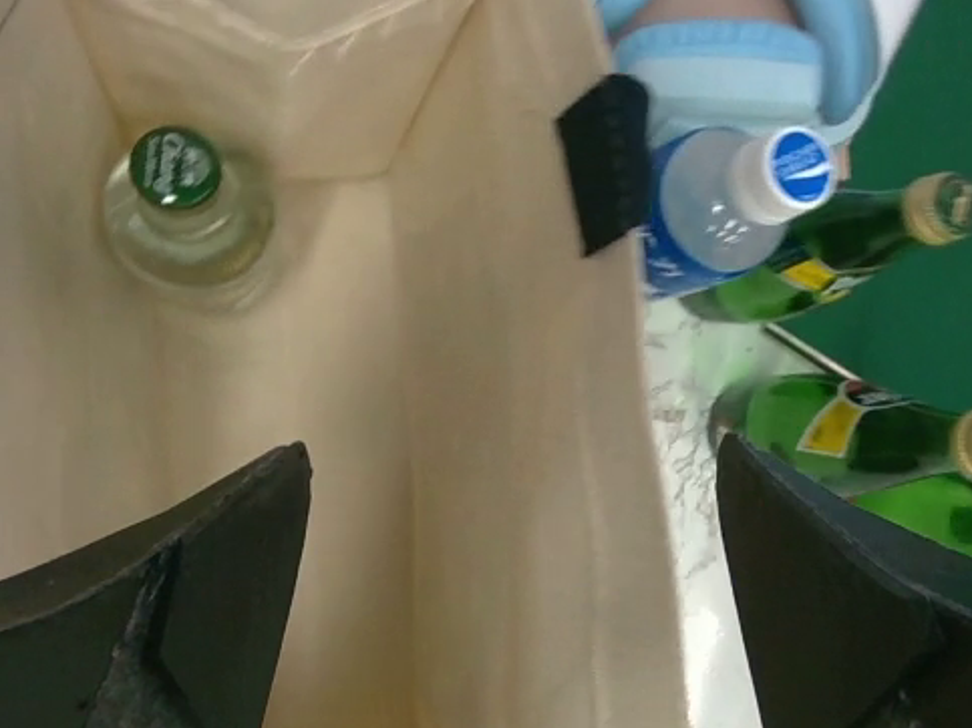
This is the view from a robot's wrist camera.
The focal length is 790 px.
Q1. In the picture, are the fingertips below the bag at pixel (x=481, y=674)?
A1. No.

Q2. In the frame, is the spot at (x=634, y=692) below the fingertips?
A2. Yes.

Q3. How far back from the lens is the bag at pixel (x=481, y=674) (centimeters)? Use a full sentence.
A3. The camera sees the bag at pixel (x=481, y=674) at a depth of 30.2 cm.

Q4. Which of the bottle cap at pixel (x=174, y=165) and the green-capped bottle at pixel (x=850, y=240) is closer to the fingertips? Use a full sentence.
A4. Checking the green-capped bottle at pixel (x=850, y=240) against the bottle cap at pixel (x=174, y=165), the one nearer my gripper is the bottle cap.

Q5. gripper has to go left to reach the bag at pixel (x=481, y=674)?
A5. yes

